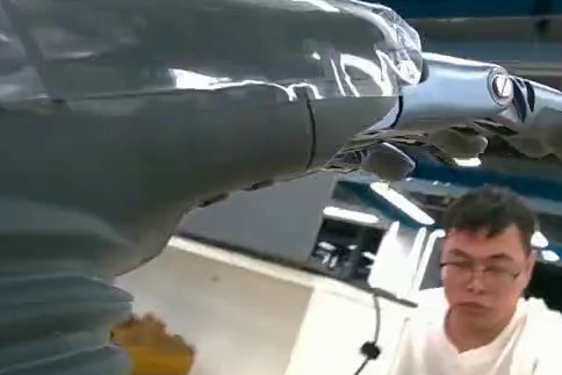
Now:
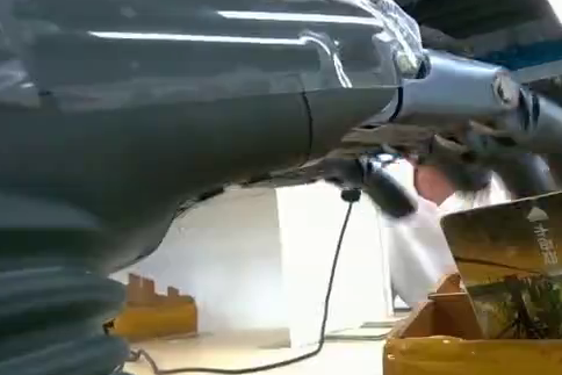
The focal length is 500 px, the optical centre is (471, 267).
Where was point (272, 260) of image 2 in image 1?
[281, 350]
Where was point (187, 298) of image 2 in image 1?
[188, 350]
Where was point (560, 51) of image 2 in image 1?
out of view
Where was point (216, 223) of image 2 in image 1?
[247, 292]
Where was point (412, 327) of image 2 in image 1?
out of view
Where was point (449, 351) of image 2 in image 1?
out of view
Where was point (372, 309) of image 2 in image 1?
out of view
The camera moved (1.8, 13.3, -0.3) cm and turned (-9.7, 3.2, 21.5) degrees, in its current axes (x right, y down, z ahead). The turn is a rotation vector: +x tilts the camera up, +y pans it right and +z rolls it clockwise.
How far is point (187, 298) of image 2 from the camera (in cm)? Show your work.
Same point in image 1: (188, 350)
Lens distortion: small
Corrected for the turn = (188, 350) rotated by (9.7, -3.2, -21.5) degrees = (195, 370)
Parallax in y = 370 - 298 = 72 px
Pixels from centre = 370 - 267 = 103 px
Depth = (focal length · move down - pixels from centre · move ahead) / parallax = (500 · 13.3 - 103 · (-0.3)) / 72 = (6650 - (-30.9)) / 72 = 6680.9 / 72 = 92.8 cm
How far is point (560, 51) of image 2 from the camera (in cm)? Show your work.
Same point in image 1: out of view, so can't triangulate
Depth by eye ≈ 369.4 cm
